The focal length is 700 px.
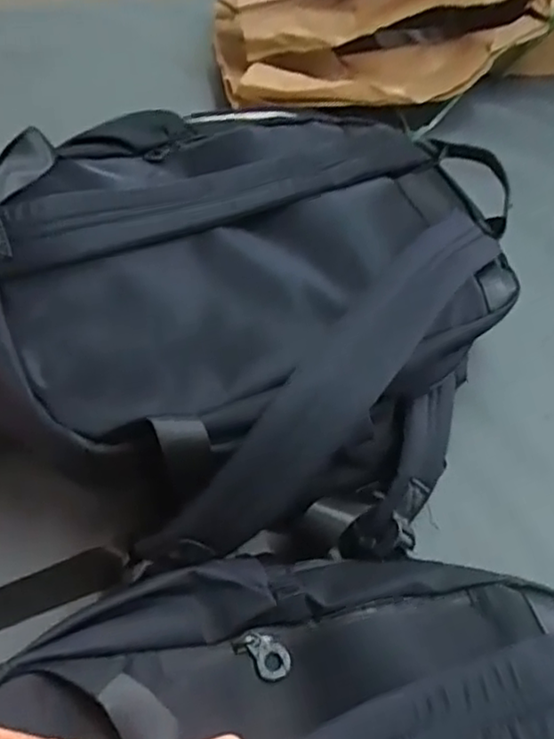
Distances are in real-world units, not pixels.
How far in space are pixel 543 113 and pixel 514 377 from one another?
0.390 metres

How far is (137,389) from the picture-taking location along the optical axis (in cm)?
38.5

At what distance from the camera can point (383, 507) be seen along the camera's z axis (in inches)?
17.33

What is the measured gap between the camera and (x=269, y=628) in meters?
0.380

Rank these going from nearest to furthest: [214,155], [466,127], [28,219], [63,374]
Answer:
1. [63,374]
2. [28,219]
3. [214,155]
4. [466,127]

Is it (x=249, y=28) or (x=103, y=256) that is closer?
(x=103, y=256)

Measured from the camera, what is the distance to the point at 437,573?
15.98 inches

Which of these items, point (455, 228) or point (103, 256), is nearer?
point (103, 256)

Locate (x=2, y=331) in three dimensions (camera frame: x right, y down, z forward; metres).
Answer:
(-0.162, -0.022, 0.415)

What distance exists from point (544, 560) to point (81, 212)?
39.1cm

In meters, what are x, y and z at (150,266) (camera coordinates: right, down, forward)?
(-0.081, -0.066, 0.453)

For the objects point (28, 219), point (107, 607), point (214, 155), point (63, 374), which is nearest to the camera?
point (107, 607)

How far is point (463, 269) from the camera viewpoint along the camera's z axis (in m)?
0.462

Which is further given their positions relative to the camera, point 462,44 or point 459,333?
point 462,44

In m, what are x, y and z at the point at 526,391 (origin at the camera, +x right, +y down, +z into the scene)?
(0.200, 0.018, 0.561)

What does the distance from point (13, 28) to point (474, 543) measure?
70.3cm

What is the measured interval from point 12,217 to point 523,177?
0.509 metres

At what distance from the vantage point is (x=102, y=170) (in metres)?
0.535

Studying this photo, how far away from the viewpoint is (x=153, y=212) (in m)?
0.469

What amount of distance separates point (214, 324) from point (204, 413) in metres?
0.069

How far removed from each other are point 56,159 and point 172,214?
110 millimetres

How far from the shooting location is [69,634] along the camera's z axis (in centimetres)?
33.0

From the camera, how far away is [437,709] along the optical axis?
31.9cm
